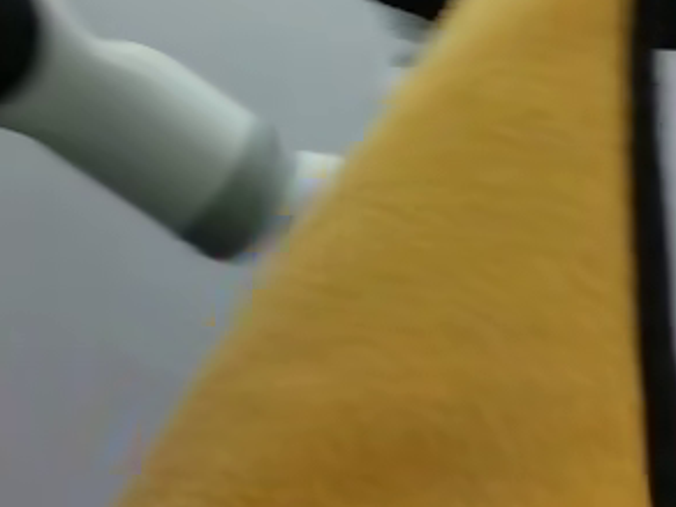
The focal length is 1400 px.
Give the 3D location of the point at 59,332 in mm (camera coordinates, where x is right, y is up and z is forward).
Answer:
(-157, -44, 791)

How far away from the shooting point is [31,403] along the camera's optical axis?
31.10 inches

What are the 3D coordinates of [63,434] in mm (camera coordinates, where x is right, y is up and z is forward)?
(-153, -100, 791)

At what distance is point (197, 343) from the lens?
79.7 cm

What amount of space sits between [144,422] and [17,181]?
0.154 meters

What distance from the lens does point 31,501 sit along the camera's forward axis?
0.789 metres

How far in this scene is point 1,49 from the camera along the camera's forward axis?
43.3cm

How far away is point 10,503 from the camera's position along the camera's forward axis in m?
0.788

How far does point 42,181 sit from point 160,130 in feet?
1.093

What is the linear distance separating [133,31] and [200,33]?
38 millimetres

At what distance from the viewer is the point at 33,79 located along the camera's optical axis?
443 mm

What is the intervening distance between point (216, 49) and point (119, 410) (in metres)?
0.212

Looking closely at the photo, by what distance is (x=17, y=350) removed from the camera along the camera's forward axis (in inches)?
31.09

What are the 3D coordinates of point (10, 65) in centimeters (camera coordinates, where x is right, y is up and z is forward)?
(-10.3, 5.9, 43.6)

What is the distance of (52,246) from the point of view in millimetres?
791

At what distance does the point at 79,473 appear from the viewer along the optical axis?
79.1 cm
